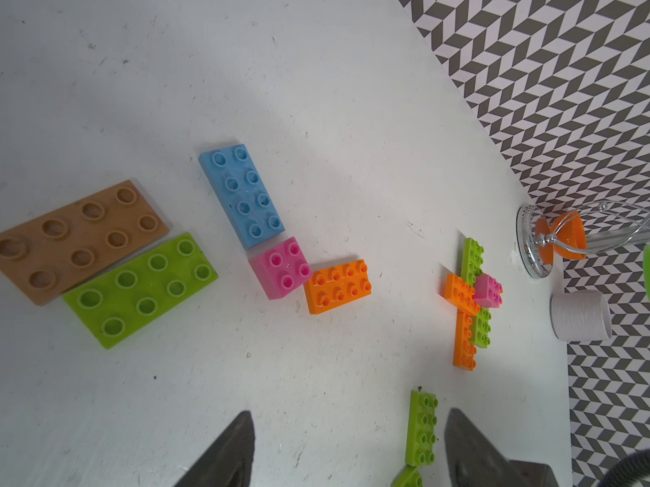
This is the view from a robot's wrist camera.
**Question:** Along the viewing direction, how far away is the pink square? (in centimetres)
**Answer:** roughly 19.7 cm

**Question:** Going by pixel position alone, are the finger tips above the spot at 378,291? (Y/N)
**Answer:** N

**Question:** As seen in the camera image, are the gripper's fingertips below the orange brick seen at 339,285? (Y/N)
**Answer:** Y

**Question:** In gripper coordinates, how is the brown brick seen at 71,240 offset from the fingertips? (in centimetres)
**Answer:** 13.3 cm to the left / 3.3 cm up / 6.5 cm forward

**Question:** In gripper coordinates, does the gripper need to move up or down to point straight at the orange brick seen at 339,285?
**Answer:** down

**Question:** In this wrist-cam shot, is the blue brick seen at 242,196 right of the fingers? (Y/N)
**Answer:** N

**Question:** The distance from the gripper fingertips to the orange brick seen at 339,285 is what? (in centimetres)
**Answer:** roughly 14.6 cm

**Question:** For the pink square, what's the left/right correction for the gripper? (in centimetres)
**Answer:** 3.8 cm to the left

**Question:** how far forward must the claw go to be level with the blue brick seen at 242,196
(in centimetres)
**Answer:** roughly 13.2 cm

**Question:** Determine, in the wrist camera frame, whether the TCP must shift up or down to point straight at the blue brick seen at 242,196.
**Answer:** up

